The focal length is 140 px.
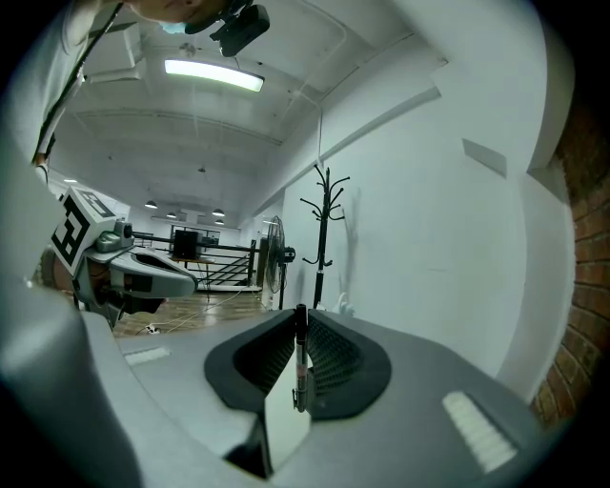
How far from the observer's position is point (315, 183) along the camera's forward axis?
5.131ft

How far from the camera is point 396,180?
74.9 cm

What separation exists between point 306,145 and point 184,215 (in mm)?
5491

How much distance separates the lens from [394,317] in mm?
646

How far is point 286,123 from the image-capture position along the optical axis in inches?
85.57

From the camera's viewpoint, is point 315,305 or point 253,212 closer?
point 315,305

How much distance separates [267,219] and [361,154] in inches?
117.28

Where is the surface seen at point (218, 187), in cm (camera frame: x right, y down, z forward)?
(-315.4, -194.8, 474.6)

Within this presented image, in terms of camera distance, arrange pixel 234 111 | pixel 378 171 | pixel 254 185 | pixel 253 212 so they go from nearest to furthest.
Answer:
pixel 378 171 < pixel 234 111 < pixel 253 212 < pixel 254 185

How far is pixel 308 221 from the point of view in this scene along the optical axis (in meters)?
1.557

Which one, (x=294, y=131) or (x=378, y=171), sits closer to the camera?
(x=378, y=171)

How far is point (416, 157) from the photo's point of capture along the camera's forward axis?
2.104 ft

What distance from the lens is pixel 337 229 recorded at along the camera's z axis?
114.9 cm

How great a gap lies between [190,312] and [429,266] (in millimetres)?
2691

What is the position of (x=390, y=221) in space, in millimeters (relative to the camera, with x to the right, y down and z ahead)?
(512, -105, 769)

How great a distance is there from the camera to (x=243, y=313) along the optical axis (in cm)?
206.4

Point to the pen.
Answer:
[301,372]

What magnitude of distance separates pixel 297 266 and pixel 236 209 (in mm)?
4345
